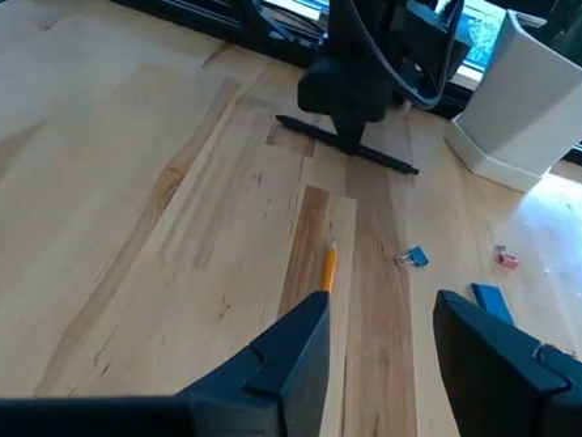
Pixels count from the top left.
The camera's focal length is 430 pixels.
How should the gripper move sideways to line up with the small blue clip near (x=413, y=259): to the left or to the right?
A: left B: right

B

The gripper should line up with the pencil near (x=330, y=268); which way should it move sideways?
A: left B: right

A

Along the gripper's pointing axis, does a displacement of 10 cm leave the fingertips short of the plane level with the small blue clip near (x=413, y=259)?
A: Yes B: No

A

